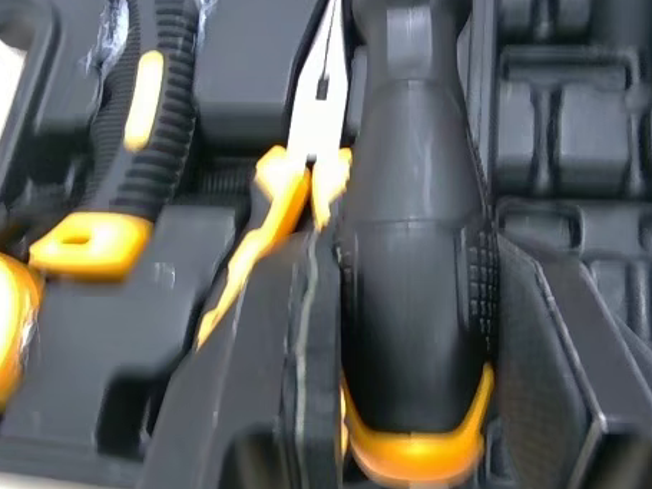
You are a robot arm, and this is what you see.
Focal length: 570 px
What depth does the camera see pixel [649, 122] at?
About 6 inches
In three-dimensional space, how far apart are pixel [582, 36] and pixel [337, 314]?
About 6 inches
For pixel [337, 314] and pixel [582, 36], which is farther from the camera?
Pixel [582, 36]
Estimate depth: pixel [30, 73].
About 8 inches
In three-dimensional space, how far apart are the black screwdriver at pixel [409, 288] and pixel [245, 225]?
About 4 inches
